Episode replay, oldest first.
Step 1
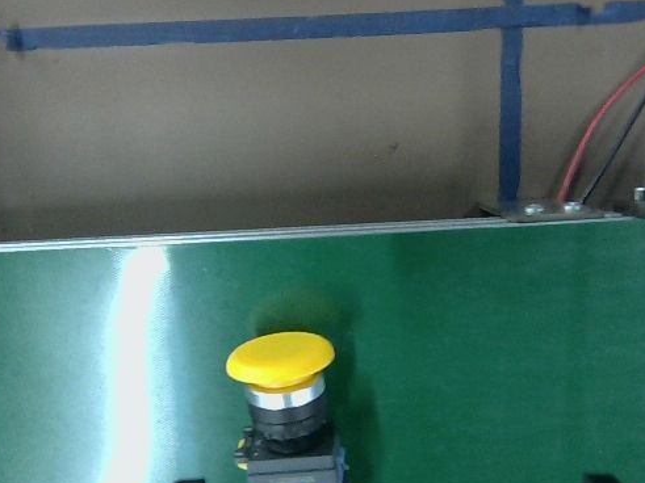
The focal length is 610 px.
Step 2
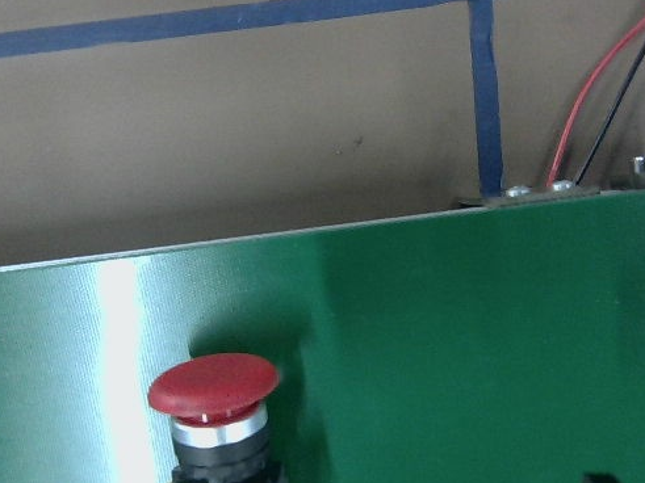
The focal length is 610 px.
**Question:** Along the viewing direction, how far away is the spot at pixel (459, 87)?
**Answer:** The camera is 25.9 centimetres from the spot at pixel (459, 87).

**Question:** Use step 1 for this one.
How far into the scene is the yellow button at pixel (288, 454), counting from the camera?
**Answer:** 21.9 centimetres.

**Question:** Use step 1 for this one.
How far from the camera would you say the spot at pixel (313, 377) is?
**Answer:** Roughly 22.3 centimetres.

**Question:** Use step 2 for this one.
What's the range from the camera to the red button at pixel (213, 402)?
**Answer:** That's 18.0 centimetres.

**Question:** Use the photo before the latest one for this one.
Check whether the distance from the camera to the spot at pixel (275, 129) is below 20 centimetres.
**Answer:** no

